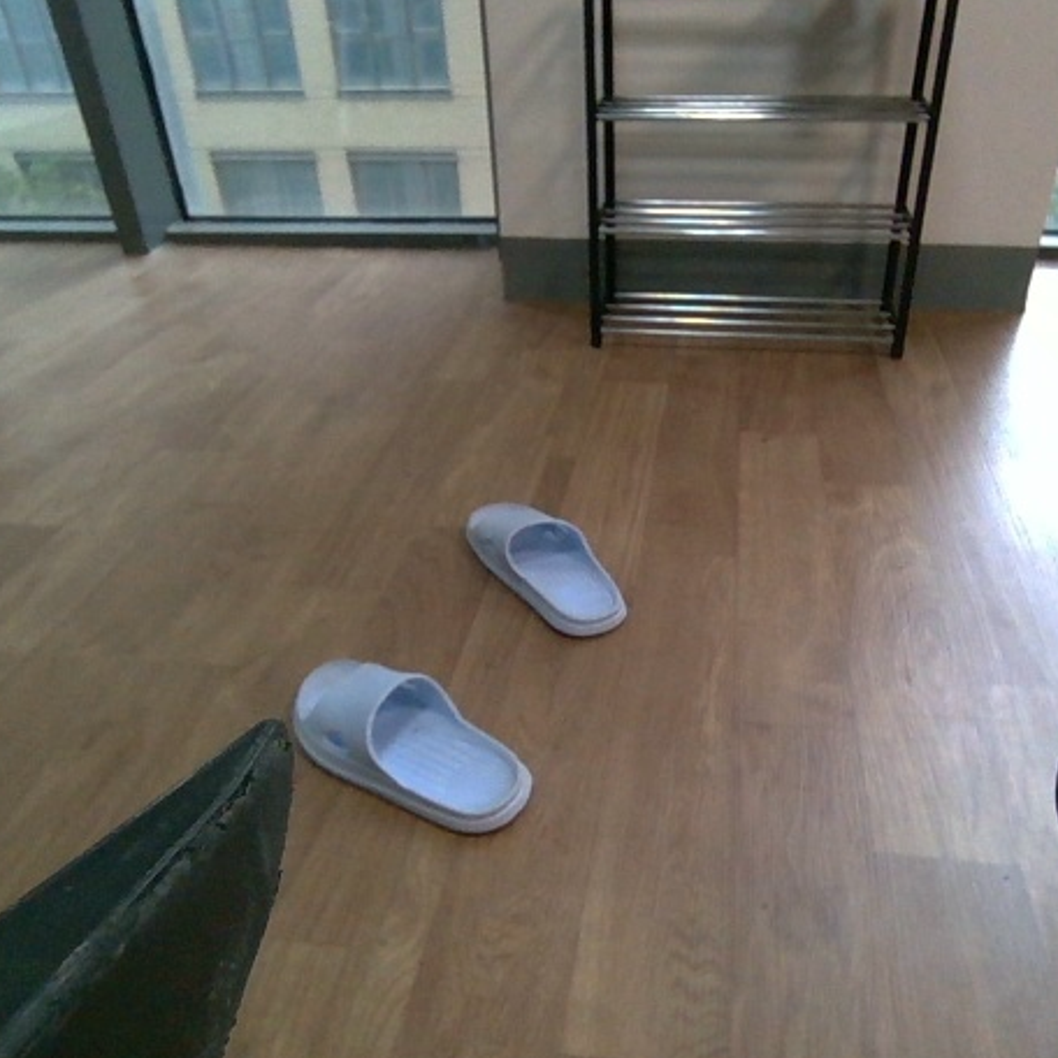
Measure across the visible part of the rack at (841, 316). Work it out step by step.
True size ≈ 56.0 cm
Opposite edges: (588, 168), (931, 168)
Size in pixels = 931 - 588 = 343 px
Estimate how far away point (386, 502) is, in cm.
117.4
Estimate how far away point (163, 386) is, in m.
1.495
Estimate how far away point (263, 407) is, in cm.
142.3
